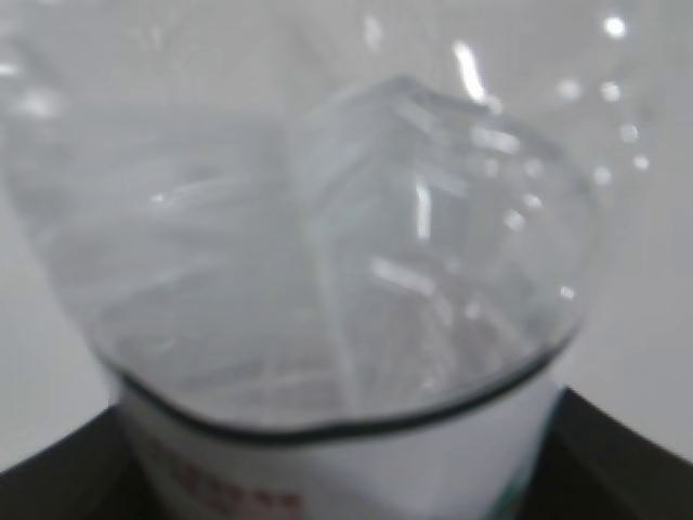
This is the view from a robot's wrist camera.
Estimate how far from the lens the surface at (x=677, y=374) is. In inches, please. Looks like 11.3in.
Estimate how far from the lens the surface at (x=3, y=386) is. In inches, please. Looks like 11.9in.
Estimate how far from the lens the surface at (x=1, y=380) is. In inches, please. Looks like 12.0in.
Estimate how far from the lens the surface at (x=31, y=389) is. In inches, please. Looks like 12.1in.
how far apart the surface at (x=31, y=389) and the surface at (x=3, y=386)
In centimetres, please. Just about 1.5cm.
